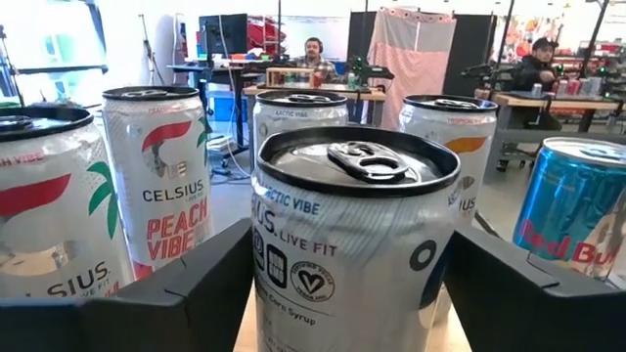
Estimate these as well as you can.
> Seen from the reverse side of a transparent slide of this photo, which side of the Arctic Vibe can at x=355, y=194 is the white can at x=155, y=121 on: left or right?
Right
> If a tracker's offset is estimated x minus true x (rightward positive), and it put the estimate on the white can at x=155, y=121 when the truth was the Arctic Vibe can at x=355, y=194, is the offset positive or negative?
Negative
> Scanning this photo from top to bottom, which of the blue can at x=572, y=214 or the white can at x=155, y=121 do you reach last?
The blue can
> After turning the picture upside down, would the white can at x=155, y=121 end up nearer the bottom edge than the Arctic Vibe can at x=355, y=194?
Yes
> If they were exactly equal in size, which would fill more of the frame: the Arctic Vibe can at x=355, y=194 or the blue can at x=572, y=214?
The Arctic Vibe can
